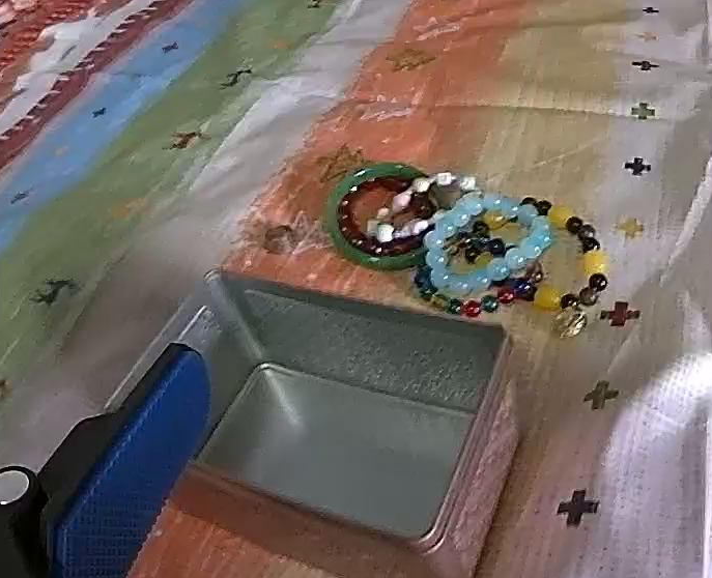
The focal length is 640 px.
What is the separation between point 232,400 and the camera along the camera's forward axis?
1.026 ft

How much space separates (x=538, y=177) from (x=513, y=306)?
10.0 cm

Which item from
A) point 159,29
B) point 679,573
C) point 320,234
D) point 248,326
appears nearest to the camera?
point 679,573

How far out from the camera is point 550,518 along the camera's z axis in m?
0.232

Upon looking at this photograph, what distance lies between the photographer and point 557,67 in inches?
17.81

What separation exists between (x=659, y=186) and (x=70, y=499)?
358 millimetres

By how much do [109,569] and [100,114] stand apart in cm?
54.2

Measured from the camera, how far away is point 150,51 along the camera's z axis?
61.6 cm

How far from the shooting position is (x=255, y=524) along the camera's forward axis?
232 millimetres

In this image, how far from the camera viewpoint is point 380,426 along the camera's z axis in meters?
0.290

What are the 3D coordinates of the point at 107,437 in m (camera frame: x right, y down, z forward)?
(-0.038, 0.023, 0.090)

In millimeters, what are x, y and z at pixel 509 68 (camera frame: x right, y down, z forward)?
(117, -171, 464)

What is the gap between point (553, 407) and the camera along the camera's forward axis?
27.4 cm

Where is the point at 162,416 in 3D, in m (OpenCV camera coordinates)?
(-0.032, 0.022, 0.101)

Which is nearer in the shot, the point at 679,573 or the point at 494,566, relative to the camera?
the point at 679,573

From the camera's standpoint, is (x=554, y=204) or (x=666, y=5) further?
(x=666, y=5)

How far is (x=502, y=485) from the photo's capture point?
24.4 centimetres

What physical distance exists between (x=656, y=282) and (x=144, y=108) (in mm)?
443

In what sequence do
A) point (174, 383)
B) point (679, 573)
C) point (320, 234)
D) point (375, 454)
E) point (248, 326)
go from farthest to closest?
point (320, 234)
point (248, 326)
point (375, 454)
point (679, 573)
point (174, 383)

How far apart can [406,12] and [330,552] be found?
0.499m

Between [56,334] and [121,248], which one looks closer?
[56,334]

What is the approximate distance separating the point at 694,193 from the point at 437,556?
0.269 meters

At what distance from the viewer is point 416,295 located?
345 millimetres
